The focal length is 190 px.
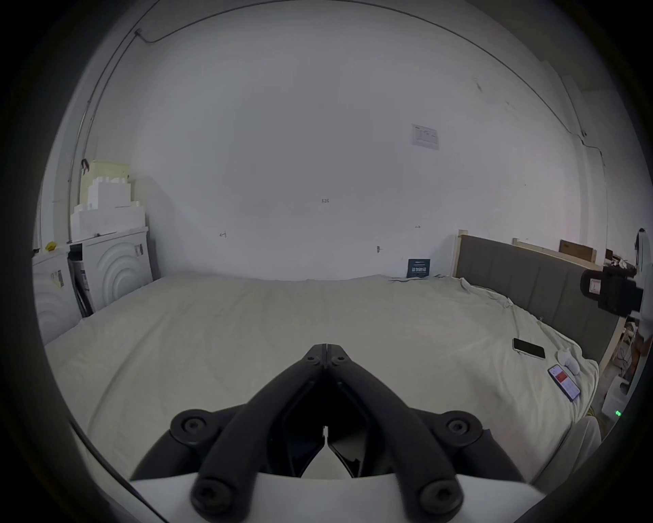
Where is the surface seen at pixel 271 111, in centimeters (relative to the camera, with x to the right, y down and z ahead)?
(-34.2, -93.2, 92.5)

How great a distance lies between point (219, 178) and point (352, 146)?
2.744 ft

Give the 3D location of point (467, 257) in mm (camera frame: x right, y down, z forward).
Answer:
(897, -27, 1021)

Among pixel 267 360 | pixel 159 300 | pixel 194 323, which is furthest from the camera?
pixel 159 300

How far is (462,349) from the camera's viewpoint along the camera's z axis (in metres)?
0.46

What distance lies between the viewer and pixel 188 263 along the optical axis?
3.659ft

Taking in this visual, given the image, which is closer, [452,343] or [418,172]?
[452,343]

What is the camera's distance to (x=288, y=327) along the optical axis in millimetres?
614

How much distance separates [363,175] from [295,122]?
0.54 metres

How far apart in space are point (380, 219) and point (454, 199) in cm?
59.9

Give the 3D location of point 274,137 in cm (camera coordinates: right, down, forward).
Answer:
(-31.7, -74.9, 97.2)

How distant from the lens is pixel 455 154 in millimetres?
1048

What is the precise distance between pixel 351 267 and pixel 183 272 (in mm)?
1150

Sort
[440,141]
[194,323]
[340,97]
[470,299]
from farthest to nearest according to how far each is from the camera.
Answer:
[440,141] > [340,97] > [470,299] > [194,323]

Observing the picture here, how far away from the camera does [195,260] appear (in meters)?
1.11

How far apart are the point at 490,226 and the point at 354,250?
3.870 ft

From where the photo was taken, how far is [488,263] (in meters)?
0.83

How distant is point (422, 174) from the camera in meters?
1.08

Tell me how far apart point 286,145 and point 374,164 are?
53.6 cm

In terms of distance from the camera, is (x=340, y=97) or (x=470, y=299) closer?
(x=470, y=299)

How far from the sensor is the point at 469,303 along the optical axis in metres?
0.73

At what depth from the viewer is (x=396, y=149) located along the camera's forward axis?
1036mm

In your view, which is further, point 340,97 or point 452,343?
point 340,97
